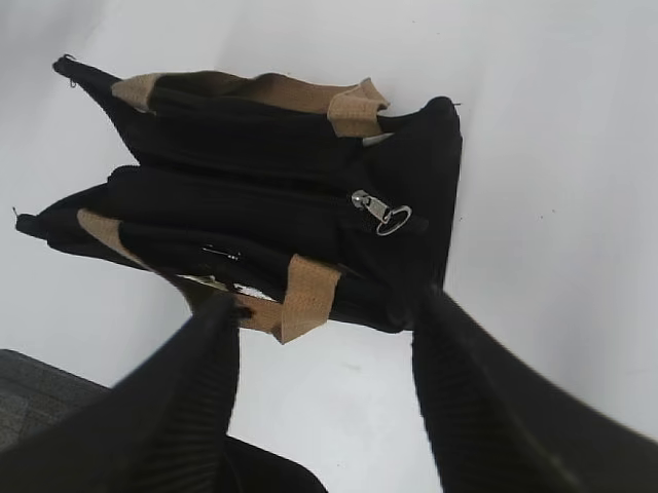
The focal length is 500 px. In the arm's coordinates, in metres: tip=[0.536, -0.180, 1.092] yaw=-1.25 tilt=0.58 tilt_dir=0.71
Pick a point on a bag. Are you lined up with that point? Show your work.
Bag: at (267, 220)
Going straight down, the gripper lands at: (408, 297)
Offset right in the picture ≈ -0.058 m
Offset up in the picture ≈ 0.044 m
Picture right, in the arm's axes = (cos(yaw), sin(yaw)) = (cos(-1.25), sin(-1.25)) = (0.315, -0.949)
Picture up, in the arm's axes = (-sin(yaw), cos(yaw)) = (0.949, 0.315)
Move = offset right × picture right + offset up × picture up = -0.058 × (0.315, -0.949) + 0.044 × (0.949, 0.315) = (0.023, 0.069) m
Goal = tip + move = (0.536, -0.180) + (0.023, 0.069) = (0.559, -0.111) m
Distance to move = √(0.023² + 0.069²) = 0.073 m
Lined up (within 0.02 m)? 0.073 ≥ 0.02, so no
